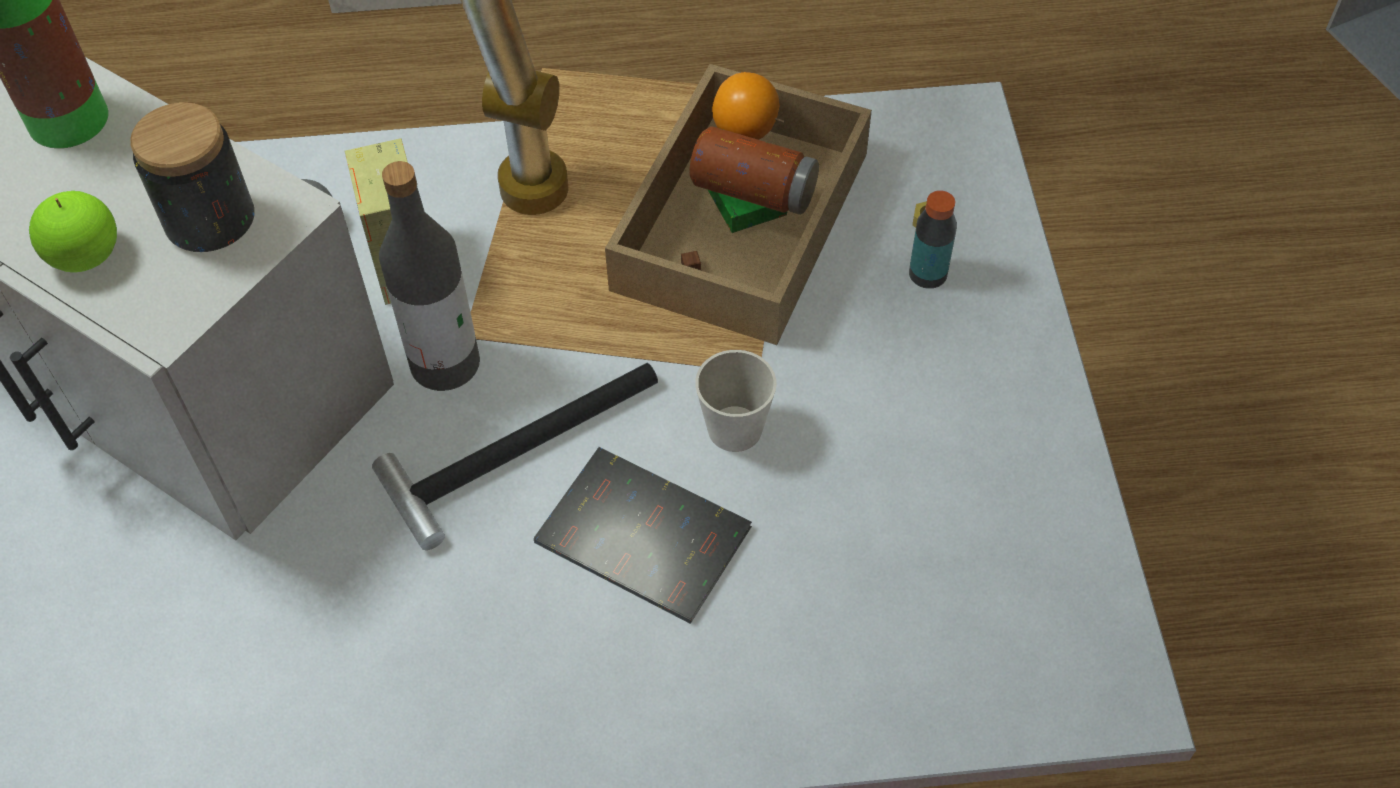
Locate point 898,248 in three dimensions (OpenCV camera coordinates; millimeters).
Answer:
(225, -165, 1775)

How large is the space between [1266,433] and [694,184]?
122.9 centimetres

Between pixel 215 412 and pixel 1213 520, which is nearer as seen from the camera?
pixel 215 412

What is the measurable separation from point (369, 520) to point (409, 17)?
1748mm

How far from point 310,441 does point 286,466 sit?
1.40 inches

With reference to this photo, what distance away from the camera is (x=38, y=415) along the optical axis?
1.66m

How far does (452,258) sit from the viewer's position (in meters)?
1.53

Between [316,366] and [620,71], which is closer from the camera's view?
[316,366]

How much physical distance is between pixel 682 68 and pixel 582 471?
5.131ft

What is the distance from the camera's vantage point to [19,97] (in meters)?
1.43

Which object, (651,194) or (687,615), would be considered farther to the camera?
(651,194)

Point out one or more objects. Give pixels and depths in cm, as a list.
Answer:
- hammer (496,454): 159.8 cm
- book (643,534): 155.9 cm

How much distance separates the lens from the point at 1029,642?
150.2 cm

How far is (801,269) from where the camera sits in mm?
1693

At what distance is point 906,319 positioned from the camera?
1.72 meters

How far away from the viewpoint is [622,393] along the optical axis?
1642 mm

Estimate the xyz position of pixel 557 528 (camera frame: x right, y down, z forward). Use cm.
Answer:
(-14.2, 13.4, 156.4)

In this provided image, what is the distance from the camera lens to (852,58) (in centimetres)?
300.7
